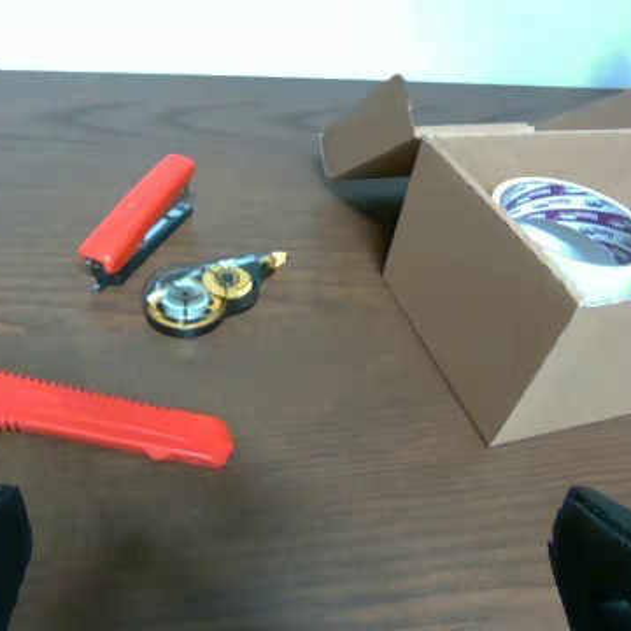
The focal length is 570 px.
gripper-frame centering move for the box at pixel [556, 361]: 115 mm right / 51 mm down
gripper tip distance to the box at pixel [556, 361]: 185 mm
